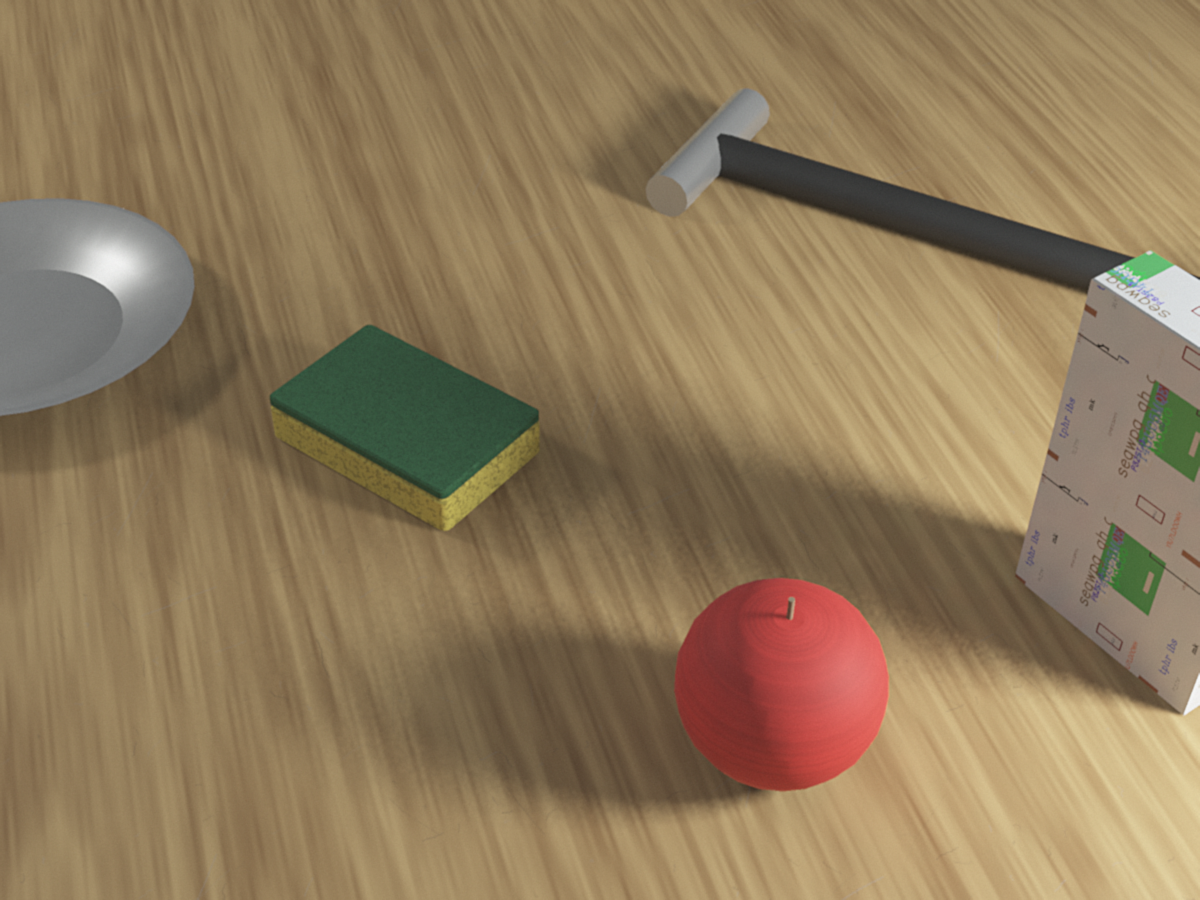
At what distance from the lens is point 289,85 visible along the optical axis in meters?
1.08

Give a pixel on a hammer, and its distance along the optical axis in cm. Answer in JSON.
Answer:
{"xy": [863, 198], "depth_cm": 95.9}

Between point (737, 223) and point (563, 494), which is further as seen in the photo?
point (737, 223)

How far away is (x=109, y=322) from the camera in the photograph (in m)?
0.89

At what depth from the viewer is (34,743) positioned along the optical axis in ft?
2.28

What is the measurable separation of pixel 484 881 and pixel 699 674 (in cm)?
11.4

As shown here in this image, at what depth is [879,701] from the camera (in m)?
0.65

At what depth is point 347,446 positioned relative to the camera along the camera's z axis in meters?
0.80

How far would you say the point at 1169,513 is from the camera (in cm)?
67.3

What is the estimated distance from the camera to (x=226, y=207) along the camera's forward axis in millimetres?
980

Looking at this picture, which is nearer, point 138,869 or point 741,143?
point 138,869

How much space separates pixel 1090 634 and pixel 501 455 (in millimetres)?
277

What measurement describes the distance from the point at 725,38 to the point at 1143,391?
55.1cm

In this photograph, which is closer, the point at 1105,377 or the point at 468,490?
the point at 1105,377

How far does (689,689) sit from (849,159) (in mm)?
471

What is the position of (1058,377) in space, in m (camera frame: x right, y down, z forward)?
(0.236, -0.037, 0.876)

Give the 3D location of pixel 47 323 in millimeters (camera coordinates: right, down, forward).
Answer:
(-290, -66, 892)

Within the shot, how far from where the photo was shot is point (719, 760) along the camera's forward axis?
0.66m
